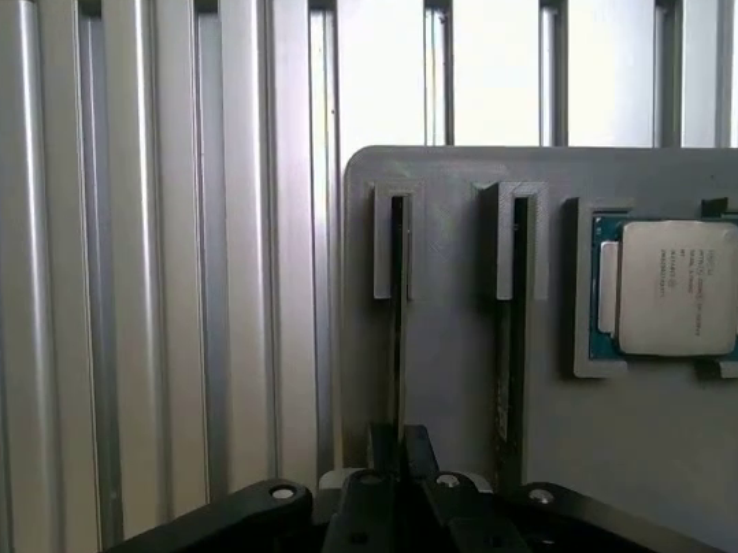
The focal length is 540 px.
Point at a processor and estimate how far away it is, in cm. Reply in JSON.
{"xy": [674, 286], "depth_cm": 16.7}
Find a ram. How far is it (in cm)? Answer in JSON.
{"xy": [396, 312], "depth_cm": 16.6}
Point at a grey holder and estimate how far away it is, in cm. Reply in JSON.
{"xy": [448, 379], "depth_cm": 18.3}
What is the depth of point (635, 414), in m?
0.183
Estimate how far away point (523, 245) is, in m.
0.156
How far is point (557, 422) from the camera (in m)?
0.183
